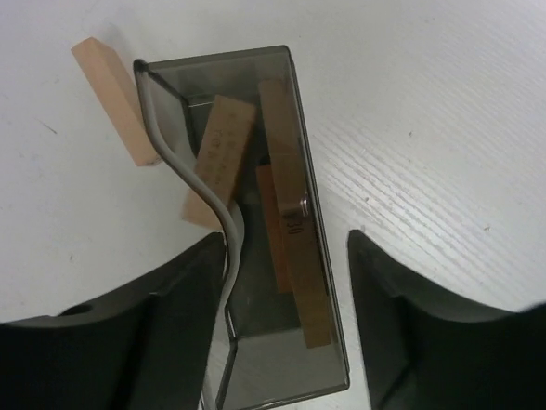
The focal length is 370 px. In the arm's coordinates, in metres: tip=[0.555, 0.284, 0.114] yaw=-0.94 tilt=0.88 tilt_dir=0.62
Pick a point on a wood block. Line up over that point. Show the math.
Wood block: at (104, 70)
Where the gripper would land: (289, 223)
Error right in the image: about -0.101 m
Error up in the image: about 0.087 m
Image right, in the arm's axes = (cos(yaw), sin(yaw)) = (cos(-0.94), sin(-0.94)) = (0.590, -0.808)
Image up, in the arm's axes = (-sin(yaw), cos(yaw)) = (0.808, 0.590)
Move = error right * image right + error up * image up = -0.101 * (0.590, -0.808) + 0.087 * (0.808, 0.590) = (0.011, 0.133) m
Target = tip + move = (0.555, 0.284) + (0.011, 0.133) = (0.566, 0.417) m
Distance to move = sqrt(0.011^2 + 0.133^2) = 0.133 m
Lined up before the move (within 0.02 m)? 0.133 >= 0.02, so no
